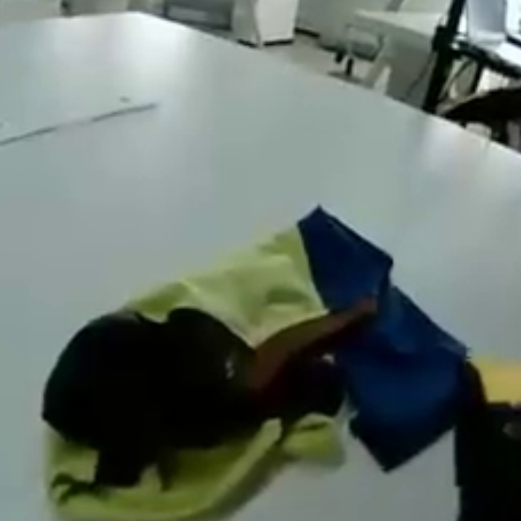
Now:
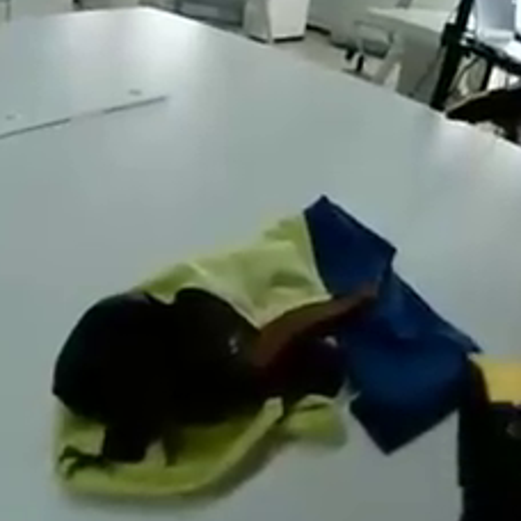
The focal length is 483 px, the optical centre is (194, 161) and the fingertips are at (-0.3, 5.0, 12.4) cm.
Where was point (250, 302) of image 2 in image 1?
[245, 321]
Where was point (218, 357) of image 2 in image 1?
[214, 379]
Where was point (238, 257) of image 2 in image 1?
[233, 273]
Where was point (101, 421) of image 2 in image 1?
[93, 447]
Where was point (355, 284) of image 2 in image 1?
[353, 298]
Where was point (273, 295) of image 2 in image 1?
[268, 313]
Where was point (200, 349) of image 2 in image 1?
[196, 371]
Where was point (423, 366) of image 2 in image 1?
[423, 381]
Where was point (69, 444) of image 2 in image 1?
[61, 471]
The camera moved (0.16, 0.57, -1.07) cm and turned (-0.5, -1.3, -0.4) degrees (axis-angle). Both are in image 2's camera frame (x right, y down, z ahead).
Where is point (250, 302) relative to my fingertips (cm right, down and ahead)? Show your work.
Same point in image 1: (245, 321)
Lens distortion: too large to triangulate
Depth by eye ~ 27.7 cm
Right of the camera ~ 3.3 cm
Down from the camera ~ 8.4 cm
Offset = (right, down, depth) - fingertips = (3.3, 8.4, 27.7) - (-0.3, 5.0, 12.4) = (3.6, 3.4, 15.3) cm
Between the fingers? no
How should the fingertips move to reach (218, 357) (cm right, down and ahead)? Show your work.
Same point in image 1: (214, 379)
Lens distortion: too large to triangulate
Depth by eye ~ 23.3 cm
Right of the camera ~ 1.2 cm
Down from the camera ~ 10.1 cm
Offset = (right, down, depth) - fingertips = (1.2, 10.1, 23.3) - (-0.3, 5.0, 12.4) = (1.5, 5.1, 10.9) cm
Between the fingers? no
